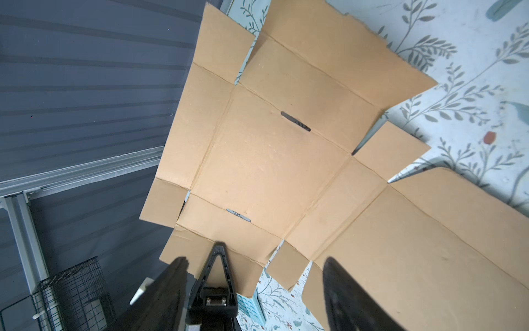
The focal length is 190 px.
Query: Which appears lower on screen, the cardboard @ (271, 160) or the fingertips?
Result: the fingertips
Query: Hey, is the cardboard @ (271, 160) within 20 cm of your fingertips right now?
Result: yes
